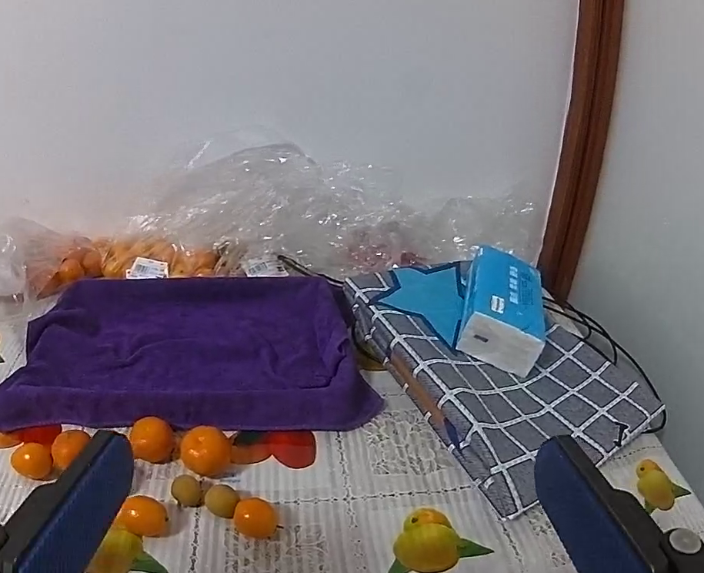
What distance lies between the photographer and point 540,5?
59.4 cm

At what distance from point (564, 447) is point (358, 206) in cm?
60.2

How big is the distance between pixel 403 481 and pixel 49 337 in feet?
1.308

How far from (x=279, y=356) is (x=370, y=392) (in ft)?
0.354

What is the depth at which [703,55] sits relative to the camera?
1.384 ft

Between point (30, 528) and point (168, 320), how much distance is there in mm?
506

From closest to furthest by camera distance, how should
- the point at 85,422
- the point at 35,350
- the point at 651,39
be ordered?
1. the point at 85,422
2. the point at 35,350
3. the point at 651,39

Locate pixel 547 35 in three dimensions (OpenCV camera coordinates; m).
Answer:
(0.306, -0.391, 0.619)

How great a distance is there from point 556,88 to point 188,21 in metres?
0.563

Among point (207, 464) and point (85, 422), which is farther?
point (85, 422)

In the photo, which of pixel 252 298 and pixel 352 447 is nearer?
pixel 352 447

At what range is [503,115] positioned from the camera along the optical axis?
67.9 centimetres

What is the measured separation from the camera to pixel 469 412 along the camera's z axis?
15.49 inches

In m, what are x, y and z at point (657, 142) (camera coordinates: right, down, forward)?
(0.428, -0.204, 0.542)

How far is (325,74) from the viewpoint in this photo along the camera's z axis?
617 millimetres

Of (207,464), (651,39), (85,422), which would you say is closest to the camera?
(207,464)

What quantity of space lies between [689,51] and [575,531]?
2.108 ft

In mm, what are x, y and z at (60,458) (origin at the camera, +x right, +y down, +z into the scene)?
(-247, 145, 328)

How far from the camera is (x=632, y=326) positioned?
24.63 inches

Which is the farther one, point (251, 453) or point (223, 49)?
point (223, 49)

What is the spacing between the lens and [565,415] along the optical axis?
431 millimetres

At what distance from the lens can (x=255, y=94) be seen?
61.7cm

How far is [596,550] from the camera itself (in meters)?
0.074
